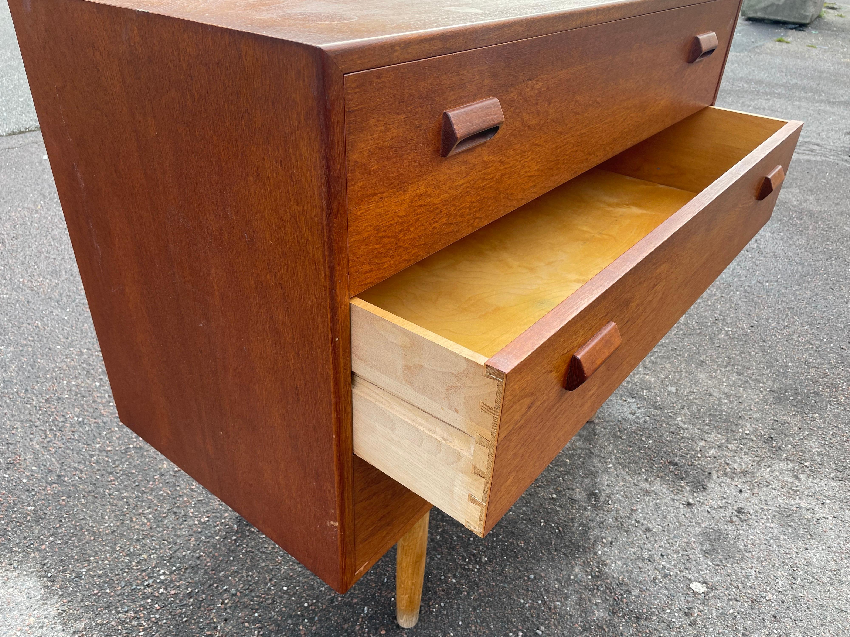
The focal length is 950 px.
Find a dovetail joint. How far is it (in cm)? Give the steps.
Location: (488, 443)
Opposite edges: (478, 532), (496, 370)
Span in pixels = sqrt((496 - 478)**2 + (532 - 370)**2) = 163 px
Real span ~ 15.7 cm
Depth = focal length * real span / span in pixels = 950 * 15.7 / 163 = 91.5 cm
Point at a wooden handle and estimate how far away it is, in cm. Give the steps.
Location: (592, 355)
Opposite edges: (564, 388), (616, 324)
Span in pixels = sqrt((616 - 564)**2 + (388 - 324)**2) = 82 px
Real span ~ 9.0 cm
Depth = focal length * real span / span in pixels = 950 * 9.0 / 82 = 104.3 cm
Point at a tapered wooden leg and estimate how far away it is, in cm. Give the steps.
Location: (411, 573)
Opposite edges: (404, 628), (419, 518)
Span in pixels = sqrt((419 - 404)**2 + (628 - 518)**2) = 111 px
Real span ~ 15.8 cm
Depth = focal length * real span / span in pixels = 950 * 15.8 / 111 = 135.2 cm
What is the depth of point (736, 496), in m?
1.694
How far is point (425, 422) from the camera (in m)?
0.987
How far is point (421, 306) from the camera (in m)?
1.203
